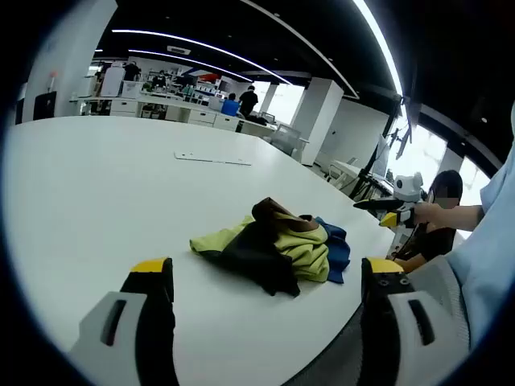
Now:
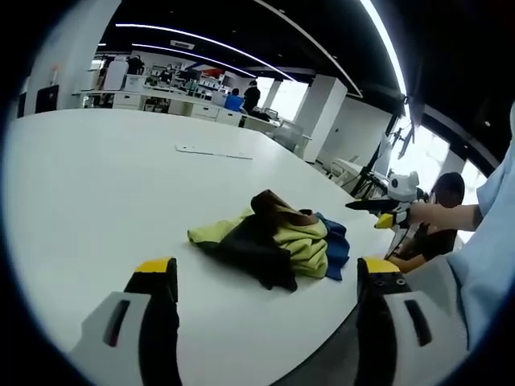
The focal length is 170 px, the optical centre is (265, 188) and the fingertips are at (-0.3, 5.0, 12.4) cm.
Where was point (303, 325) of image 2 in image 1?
[307, 328]
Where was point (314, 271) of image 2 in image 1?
[316, 276]
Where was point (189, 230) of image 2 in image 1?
[191, 239]
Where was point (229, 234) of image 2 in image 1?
[231, 242]
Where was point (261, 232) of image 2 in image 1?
[263, 239]
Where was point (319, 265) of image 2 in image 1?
[321, 270]
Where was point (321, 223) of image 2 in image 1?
[321, 228]
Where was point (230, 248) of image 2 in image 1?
[232, 256]
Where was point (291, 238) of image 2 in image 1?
[292, 244]
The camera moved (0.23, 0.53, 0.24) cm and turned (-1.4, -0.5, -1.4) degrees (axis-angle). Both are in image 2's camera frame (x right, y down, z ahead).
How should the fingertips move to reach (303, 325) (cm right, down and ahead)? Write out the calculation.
Match in image 1: (307, 328)
Lens distortion: too large to triangulate
Depth by eye ≈ 17.0 cm
Right of the camera ≈ 5.2 cm
Down from the camera ≈ 18.5 cm
Offset = (right, down, depth) - fingertips = (5.2, 18.5, 17.0) - (-0.3, 5.0, 12.4) = (5.5, 13.5, 4.6) cm
Would the fingertips close on that exact spot? no
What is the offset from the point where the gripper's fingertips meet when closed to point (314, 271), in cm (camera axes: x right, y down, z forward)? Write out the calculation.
Match in image 1: (316, 276)
Lens distortion: too large to triangulate
Depth by eye ≈ 25.0 cm
Right of the camera ≈ 8.1 cm
Down from the camera ≈ 13.7 cm
Offset = (right, down, depth) - fingertips = (8.1, 13.7, 25.0) - (-0.3, 5.0, 12.4) = (8.4, 8.7, 12.6) cm
Would the fingertips close on that exact spot? no
